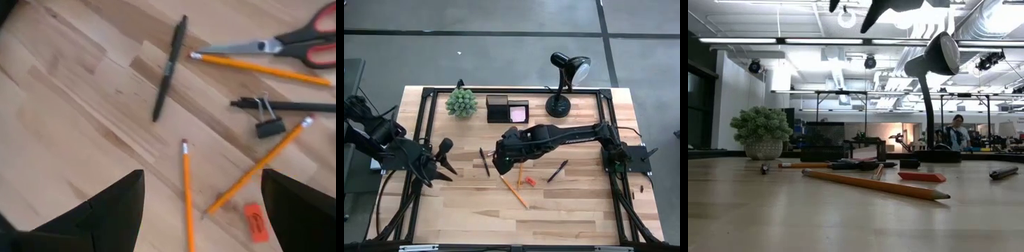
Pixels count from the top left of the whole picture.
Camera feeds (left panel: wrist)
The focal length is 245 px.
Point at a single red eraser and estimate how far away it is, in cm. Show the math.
Pixel: (255, 222)
Endpoints: (250, 203), (262, 242)
Size in the image = √((262 − 250)² + (242 − 203)²) = 41 px
True size ≈ 5.2 cm
Depth = focal length × true size / size in the image = 245 × 5.2 / 41 = 31.1 cm
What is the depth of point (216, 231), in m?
0.32
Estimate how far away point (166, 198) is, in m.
0.33
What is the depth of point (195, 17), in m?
0.32
